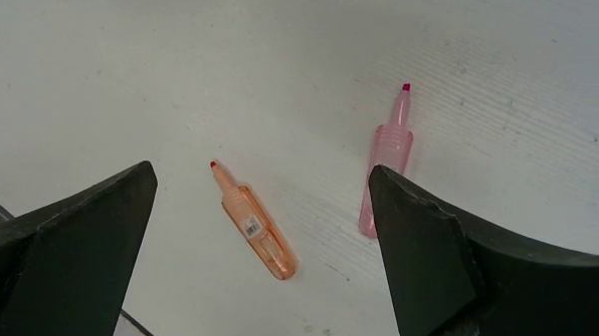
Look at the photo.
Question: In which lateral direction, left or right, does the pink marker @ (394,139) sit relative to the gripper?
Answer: right

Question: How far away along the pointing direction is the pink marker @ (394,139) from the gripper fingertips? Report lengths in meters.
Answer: 0.093

